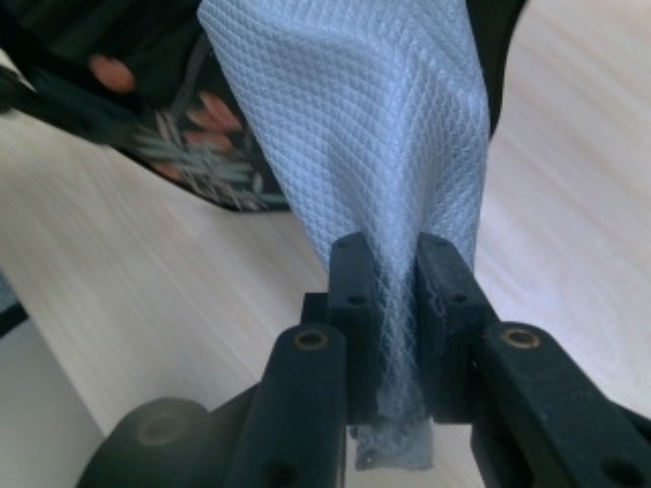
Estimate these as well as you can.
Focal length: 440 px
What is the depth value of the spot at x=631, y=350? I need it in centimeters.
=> 22.2 cm
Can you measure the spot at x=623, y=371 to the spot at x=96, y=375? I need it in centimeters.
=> 29.4 cm
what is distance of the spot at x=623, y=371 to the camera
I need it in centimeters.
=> 22.0 cm
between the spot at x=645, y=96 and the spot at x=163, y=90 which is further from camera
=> the spot at x=645, y=96
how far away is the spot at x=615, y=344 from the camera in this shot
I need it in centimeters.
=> 22.4 cm
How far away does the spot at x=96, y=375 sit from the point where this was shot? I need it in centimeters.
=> 26.8 cm
